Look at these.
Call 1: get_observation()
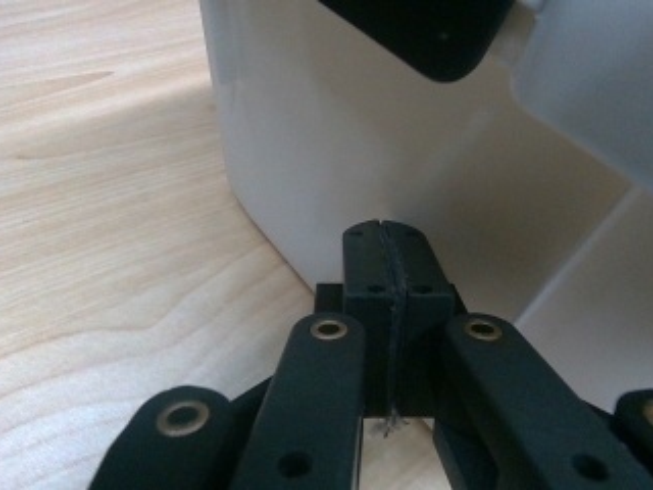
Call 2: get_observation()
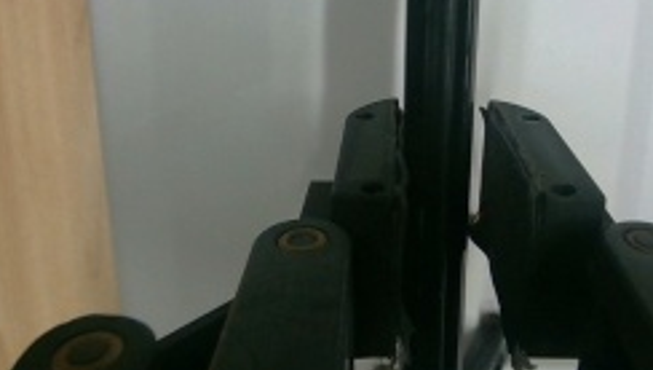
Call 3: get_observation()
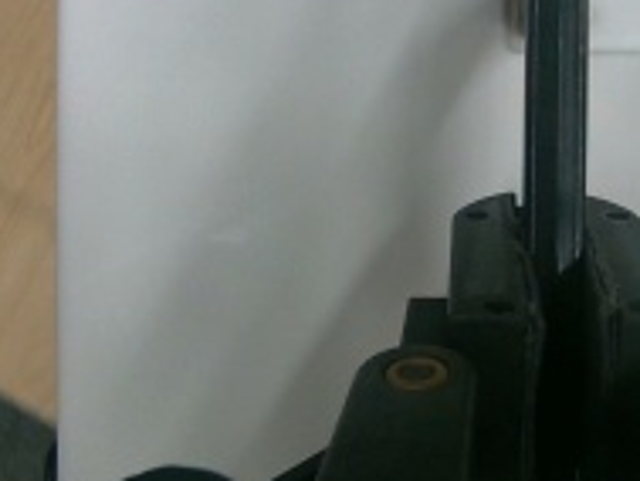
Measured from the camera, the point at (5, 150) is 14.6 inches away.
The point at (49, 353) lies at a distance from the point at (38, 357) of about 0.2 inches.
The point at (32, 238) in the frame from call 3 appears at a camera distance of 14.5 inches.
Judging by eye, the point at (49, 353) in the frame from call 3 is 14.4 inches from the camera.
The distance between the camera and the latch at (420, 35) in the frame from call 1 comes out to 2.6 inches.
